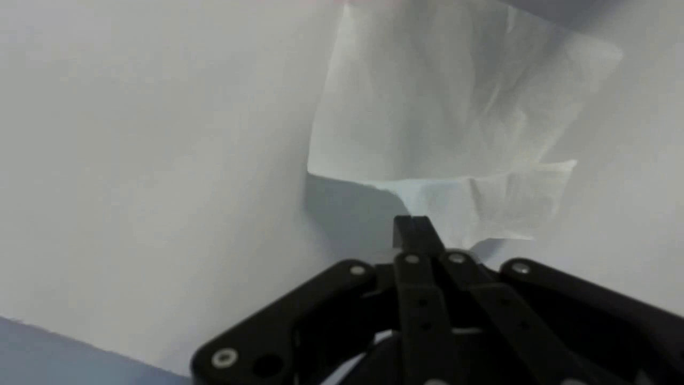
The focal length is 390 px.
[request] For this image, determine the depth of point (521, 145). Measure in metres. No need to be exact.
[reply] The depth is 0.27 metres.
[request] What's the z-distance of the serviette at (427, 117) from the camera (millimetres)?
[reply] Approximately 266 millimetres.
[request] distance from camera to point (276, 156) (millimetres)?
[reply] 284 millimetres from the camera.
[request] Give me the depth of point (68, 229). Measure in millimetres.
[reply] 321 millimetres.
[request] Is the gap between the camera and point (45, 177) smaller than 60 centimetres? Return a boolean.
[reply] True
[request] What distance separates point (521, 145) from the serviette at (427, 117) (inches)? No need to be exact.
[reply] The distance is about 3 inches.
